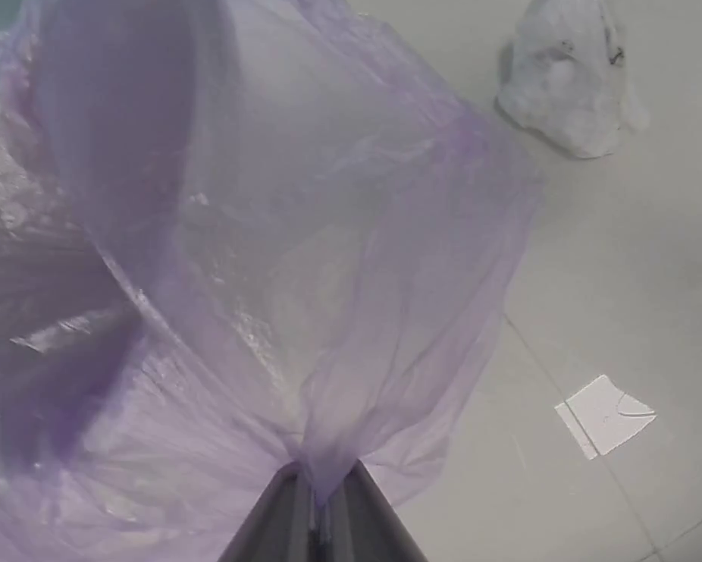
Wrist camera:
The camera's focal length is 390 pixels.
point (x=529, y=45) or point (x=448, y=4) in front:
Point (x=529, y=45)
larger camera distance point (x=533, y=415) or point (x=587, y=20):
Point (x=533, y=415)
point (x=530, y=402) camera range:
10.1 in
point (x=530, y=402) → point (x=448, y=4) length:
13.4 in
spatial distance point (x=650, y=399) to point (x=533, y=415):
3.3 in
Euclidean distance point (x=553, y=18) to point (x=587, y=20):
0.9 in
lens-to-point (x=650, y=399) distance:
8.9 in
depth at point (x=553, y=18):
8.1 in
